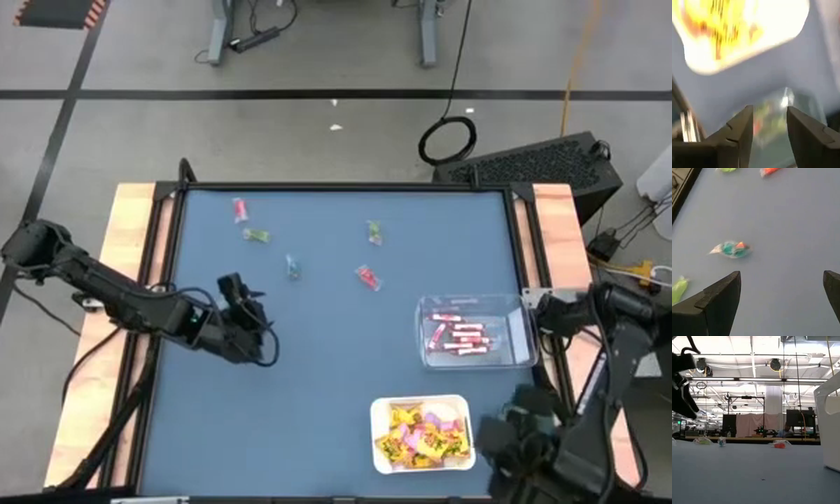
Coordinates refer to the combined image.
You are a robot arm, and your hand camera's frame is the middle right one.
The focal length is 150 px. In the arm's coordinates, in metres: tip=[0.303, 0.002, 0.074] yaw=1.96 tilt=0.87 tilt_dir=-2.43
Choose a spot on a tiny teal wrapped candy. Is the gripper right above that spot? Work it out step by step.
Tiny teal wrapped candy: at (730, 249)
Going straight down, the gripper lands at: (801, 298)
Gap right in the image ≈ -0.098 m
Gap up in the image ≈ 0.077 m
Image right, in the arm's axes = (cos(yaw), sin(yaw)) = (cos(1.96), sin(1.96)) = (-0.379, 0.925)
Image up, in the arm's axes = (-sin(yaw), cos(yaw)) = (-0.925, -0.379)
Move = gap right × image right + gap up × image up = -0.098 × (-0.379, 0.925) + 0.077 × (-0.925, -0.379) = (-0.034, -0.120) m
Target = tip + move = (0.303, 0.002) + (-0.034, -0.120) = (0.269, -0.118) m
Length of the move = √((-0.034)² + (-0.120)²) = 0.125 m
Lined up (within 0.02 m)? 0.125 ≥ 0.02, so no
